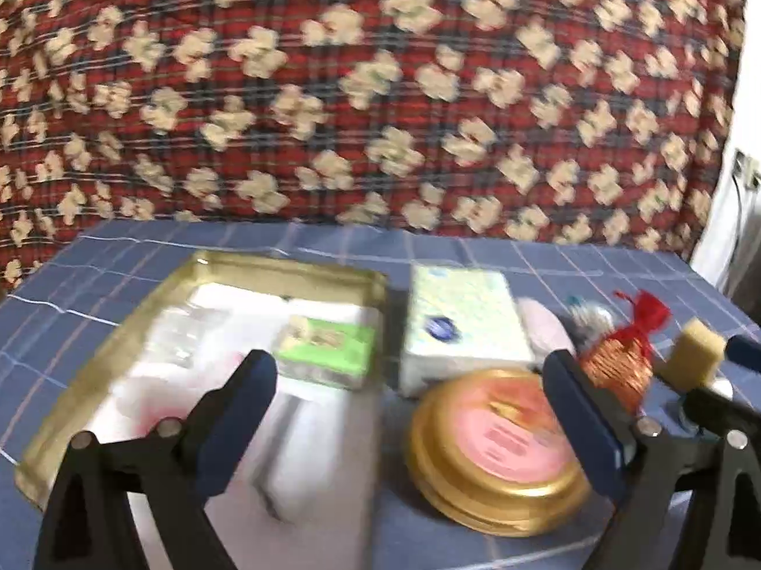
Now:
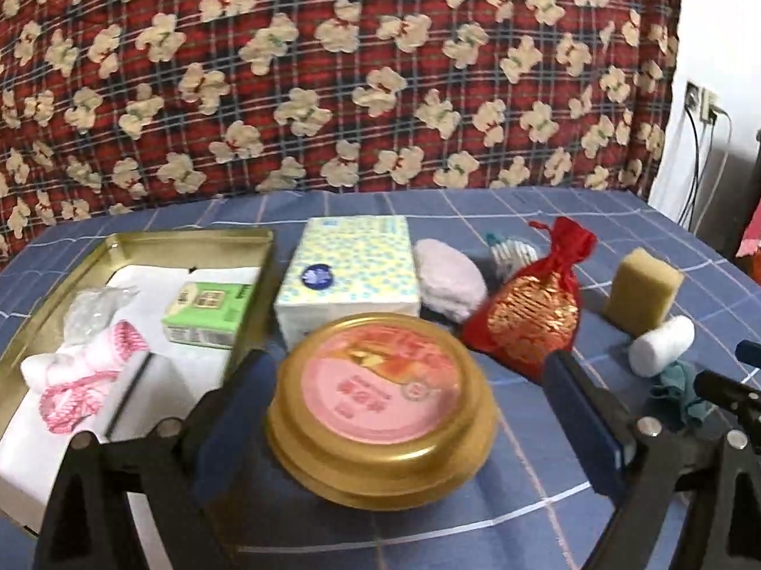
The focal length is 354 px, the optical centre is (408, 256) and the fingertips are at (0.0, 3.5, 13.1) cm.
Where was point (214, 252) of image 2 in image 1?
[308, 283]
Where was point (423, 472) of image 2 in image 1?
[548, 507]
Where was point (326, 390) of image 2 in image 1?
[475, 435]
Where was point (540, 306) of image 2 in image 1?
[623, 367]
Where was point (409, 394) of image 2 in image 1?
[540, 442]
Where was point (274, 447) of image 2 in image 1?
[420, 483]
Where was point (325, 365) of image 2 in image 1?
[470, 414]
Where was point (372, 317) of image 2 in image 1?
[499, 372]
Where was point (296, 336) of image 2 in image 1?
[418, 382]
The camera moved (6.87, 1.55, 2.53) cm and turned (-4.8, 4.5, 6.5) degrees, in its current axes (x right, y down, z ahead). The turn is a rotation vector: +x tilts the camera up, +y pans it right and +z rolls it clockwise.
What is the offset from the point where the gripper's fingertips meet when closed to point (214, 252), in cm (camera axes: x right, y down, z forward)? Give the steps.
Same point in image 1: (308, 283)
Lens distortion: too large to triangulate
Depth ≈ 29.3 cm
Right of the camera ≈ -17.9 cm
Down from the camera ≈ -0.3 cm
Offset = (right, down, depth) − fingertips = (-17.9, -0.3, 29.3) − (0.0, 3.5, 13.1) = (-17.9, -3.8, 16.2) cm
If I closed now, would that point be between the fingertips? no
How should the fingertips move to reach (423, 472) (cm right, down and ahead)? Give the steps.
Same point in image 1: (548, 507)
Lens distortion: too large to triangulate
Depth ≈ 12.6 cm
Right of the camera ≈ 0.6 cm
Down from the camera ≈ 8.9 cm
Offset = (right, down, depth) − fingertips = (0.6, 8.9, 12.6) − (0.0, 3.5, 13.1) = (0.6, 5.4, -0.5) cm
If I closed now, would that point be between the fingertips? no
